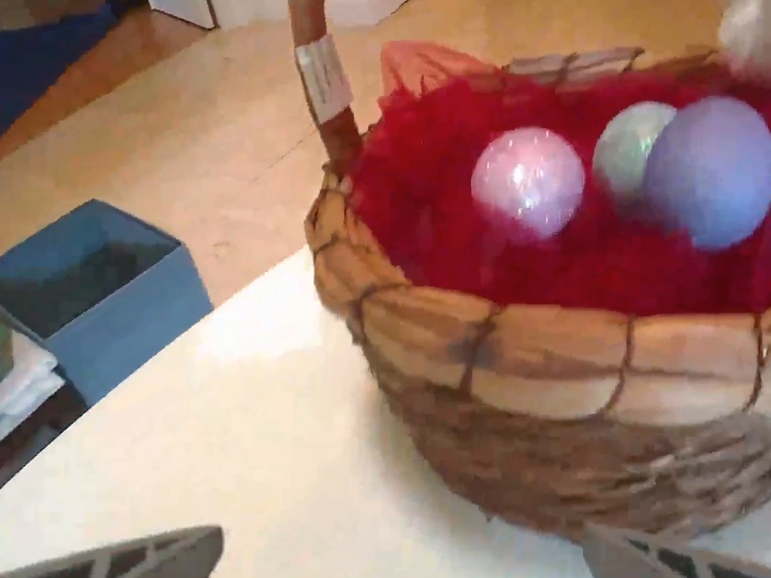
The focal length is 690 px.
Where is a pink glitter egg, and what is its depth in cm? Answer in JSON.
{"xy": [530, 177], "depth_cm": 23.1}
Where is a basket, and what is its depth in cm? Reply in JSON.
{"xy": [561, 416], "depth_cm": 19.9}
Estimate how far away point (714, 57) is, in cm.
30.0
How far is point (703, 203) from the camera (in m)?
0.201
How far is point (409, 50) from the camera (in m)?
0.269
